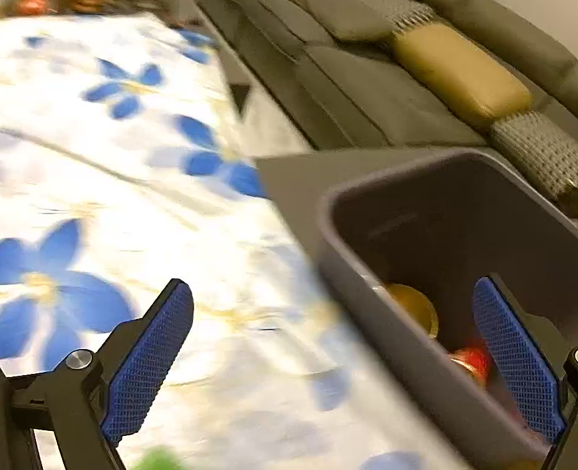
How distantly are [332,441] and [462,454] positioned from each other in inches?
3.18

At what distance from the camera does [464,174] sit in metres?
0.337

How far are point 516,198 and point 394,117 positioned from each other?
35.83 inches

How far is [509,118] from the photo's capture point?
1237 millimetres

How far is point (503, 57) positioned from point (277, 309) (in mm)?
1759

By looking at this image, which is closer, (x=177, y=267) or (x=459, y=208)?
(x=177, y=267)

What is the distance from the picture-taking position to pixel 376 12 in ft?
5.094

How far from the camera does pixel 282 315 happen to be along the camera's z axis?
221 mm

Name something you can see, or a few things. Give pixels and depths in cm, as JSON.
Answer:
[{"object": "blue-flowered white cloth", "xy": [48, 159], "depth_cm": 23.0}]

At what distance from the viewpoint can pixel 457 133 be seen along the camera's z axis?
1248 millimetres

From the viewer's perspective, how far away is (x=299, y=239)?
0.974 feet

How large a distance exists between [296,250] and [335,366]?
8.5 centimetres

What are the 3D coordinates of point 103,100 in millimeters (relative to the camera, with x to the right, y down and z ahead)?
(-169, -112, 292)

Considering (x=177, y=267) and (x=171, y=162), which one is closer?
(x=177, y=267)

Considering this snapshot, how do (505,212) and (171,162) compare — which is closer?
(171,162)

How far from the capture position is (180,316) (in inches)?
4.26

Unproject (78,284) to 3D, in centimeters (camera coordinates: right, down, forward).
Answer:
(-11.8, 3.1, 18.7)

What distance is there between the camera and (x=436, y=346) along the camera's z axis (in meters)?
0.173
